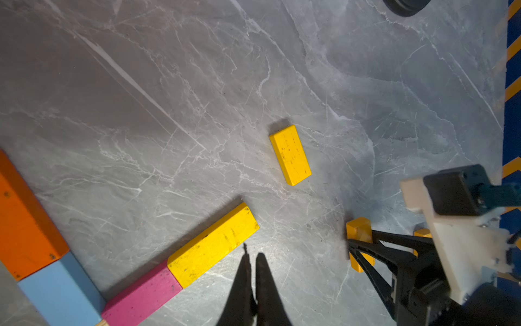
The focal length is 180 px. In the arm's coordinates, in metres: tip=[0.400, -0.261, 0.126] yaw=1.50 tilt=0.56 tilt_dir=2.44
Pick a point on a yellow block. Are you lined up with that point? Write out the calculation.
Yellow block: pixel (223, 237)
Spot straight below the gripper: (220, 208)
Offset right in the image ≈ 0.001 m
Offset up in the image ≈ -0.024 m
Image right, in the arm's axes = (cos(yaw), sin(yaw)) = (cos(1.50), sin(1.50)) = (0.071, 0.997)
Image up, in the arm's axes = (-sin(yaw), cos(yaw)) = (-0.997, 0.071)
Move = offset right × image right + offset up × image up = 0.001 × (0.071, 0.997) + (-0.024) × (-0.997, 0.071) = (0.024, -0.001) m
Goal = tip + move = (0.400, -0.261) + (0.024, -0.001) = (0.424, -0.262) m
Length of the move = √(0.024² + (-0.001)²) = 0.024 m
Lined up (within 0.02 m)? 0.024 ≥ 0.02, so no
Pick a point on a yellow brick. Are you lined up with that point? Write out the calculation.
Yellow brick: pixel (359, 226)
Spot straight below the gripper: (220, 208)
Offset right in the image ≈ 0.177 m
Offset up in the image ≈ -0.036 m
Image right, in the arm's axes = (cos(yaw), sin(yaw)) = (cos(1.50), sin(1.50)) = (0.071, 0.997)
Image up, in the arm's axes = (-sin(yaw), cos(yaw)) = (-0.997, 0.071)
Move = offset right × image right + offset up × image up = 0.177 × (0.071, 0.997) + (-0.036) × (-0.997, 0.071) = (0.048, 0.174) m
Goal = tip + move = (0.400, -0.261) + (0.048, 0.174) = (0.448, -0.087) m
Length of the move = √(0.048² + 0.174²) = 0.180 m
Lined up (within 0.02 m)? 0.180 ≥ 0.02, so no
